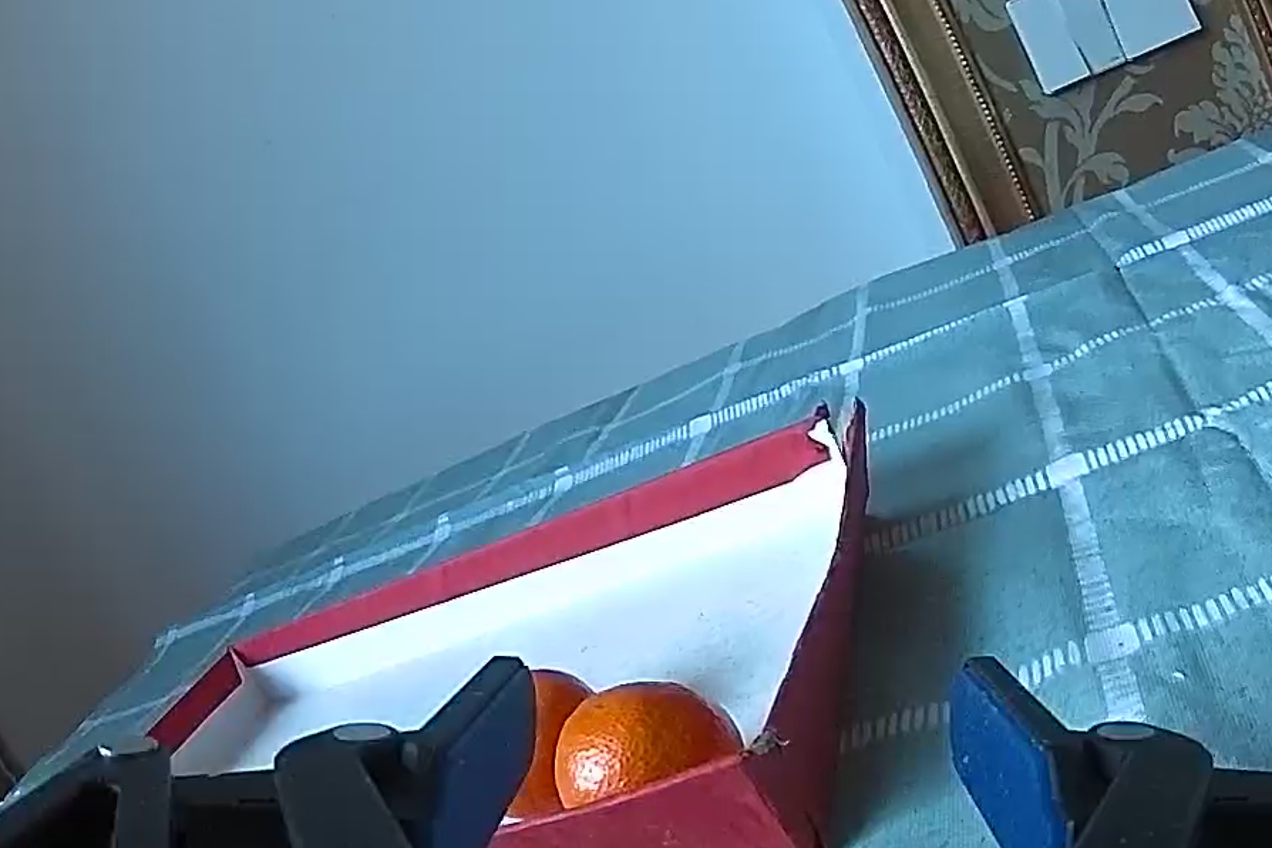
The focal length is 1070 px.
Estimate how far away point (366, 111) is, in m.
0.91
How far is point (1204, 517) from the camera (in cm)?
26.9
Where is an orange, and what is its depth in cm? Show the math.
Pixel: (625, 737)
Opposite edges: (557, 760), (715, 708)
Apparent size = √((715 − 557)² + (760 − 708)²) = 166 px
True size ≈ 3.8 cm
Depth = focal length × true size / apparent size = 1070 × 3.8 / 166 = 24.5 cm
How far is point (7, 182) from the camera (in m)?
0.90
